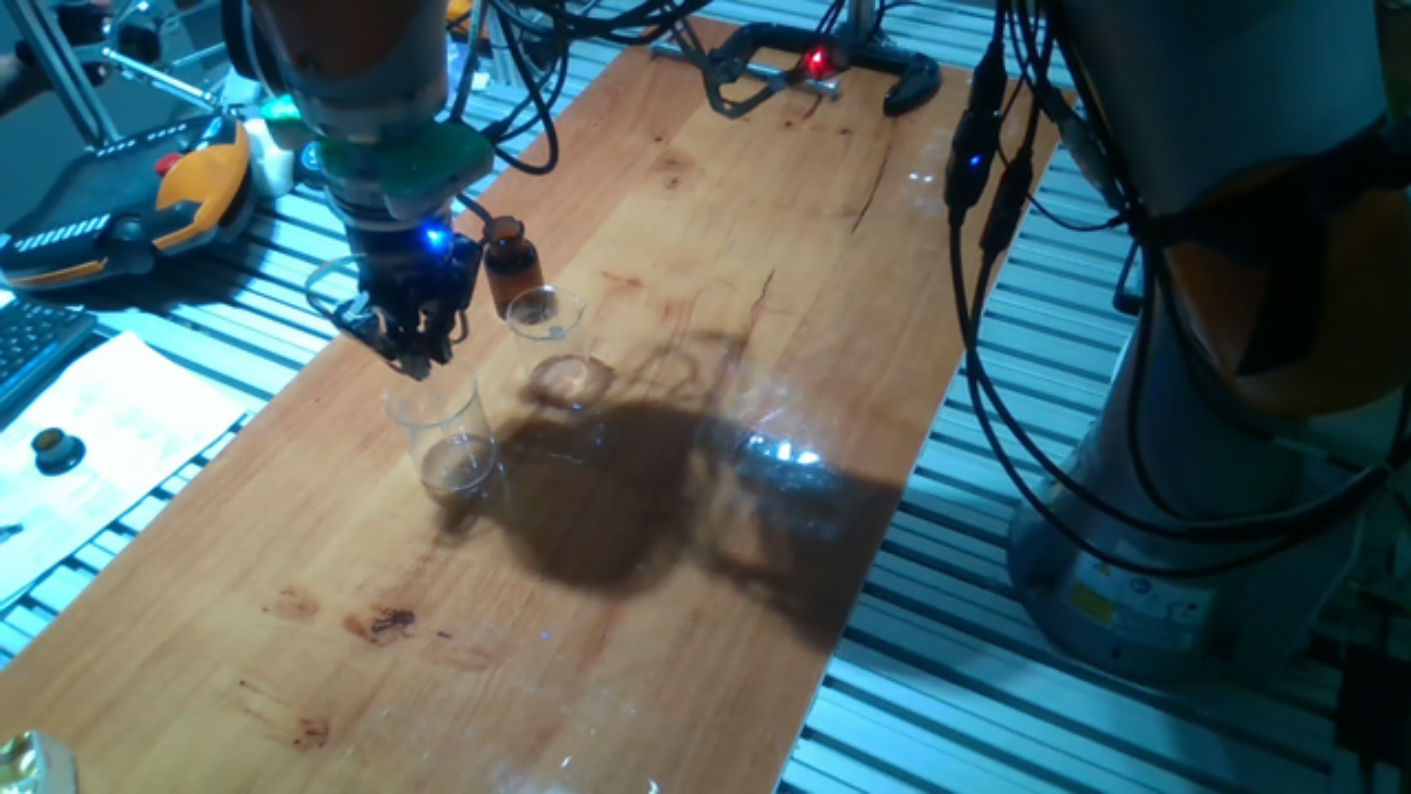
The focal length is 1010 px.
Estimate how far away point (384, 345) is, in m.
0.777
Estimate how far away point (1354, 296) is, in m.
0.452
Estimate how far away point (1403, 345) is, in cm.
45.6
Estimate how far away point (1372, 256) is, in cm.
44.5
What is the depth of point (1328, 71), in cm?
42.7
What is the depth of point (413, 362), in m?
0.822
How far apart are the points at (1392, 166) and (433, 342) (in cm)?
66.9
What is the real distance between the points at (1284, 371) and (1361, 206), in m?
0.082
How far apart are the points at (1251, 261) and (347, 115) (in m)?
0.506
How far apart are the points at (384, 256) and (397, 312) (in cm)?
6.6
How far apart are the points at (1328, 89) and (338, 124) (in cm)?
53.0
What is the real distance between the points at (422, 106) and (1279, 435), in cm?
52.4
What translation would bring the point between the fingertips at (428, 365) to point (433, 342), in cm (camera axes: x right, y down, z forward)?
0.4, -1.8, -0.2
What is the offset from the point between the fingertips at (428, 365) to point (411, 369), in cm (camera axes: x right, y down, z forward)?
-0.7, 0.4, -2.5
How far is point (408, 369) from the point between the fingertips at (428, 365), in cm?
2.9
